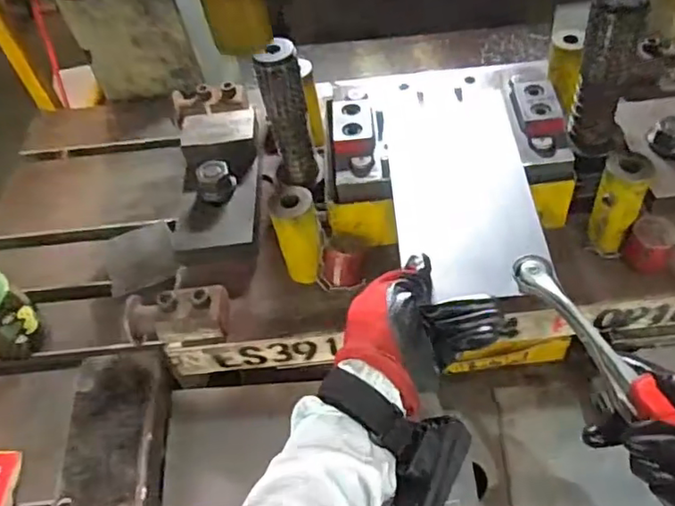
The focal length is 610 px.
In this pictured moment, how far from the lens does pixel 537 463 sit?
584mm

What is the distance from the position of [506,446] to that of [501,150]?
29.9 centimetres

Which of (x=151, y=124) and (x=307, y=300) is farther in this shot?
(x=151, y=124)

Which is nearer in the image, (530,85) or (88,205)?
(530,85)

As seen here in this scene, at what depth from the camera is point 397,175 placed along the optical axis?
21.96 inches

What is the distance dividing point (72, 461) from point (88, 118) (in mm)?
694

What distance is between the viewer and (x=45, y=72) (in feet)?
4.008

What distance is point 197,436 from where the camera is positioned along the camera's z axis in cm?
57.8

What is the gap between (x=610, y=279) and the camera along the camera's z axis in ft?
1.853

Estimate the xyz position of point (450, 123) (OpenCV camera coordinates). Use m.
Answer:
(0.114, -0.129, 0.601)

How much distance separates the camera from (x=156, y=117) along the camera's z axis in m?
1.035

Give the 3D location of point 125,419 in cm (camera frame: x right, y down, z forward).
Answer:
(-18.2, 14.5, 53.9)

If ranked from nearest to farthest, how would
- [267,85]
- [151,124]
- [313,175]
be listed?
[267,85], [313,175], [151,124]

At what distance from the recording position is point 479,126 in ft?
1.946

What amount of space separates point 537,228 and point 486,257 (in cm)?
5.2

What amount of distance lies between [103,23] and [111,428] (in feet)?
2.332

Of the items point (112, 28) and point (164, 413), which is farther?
point (112, 28)

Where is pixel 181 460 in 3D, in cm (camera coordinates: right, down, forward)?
(-14.1, 19.0, 56.0)

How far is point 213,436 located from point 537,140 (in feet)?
1.376

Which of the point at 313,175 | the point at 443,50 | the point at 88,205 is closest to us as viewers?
the point at 313,175

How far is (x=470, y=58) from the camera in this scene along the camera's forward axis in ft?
4.660

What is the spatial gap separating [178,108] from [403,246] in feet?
1.321

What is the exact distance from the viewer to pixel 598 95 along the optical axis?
0.559 metres
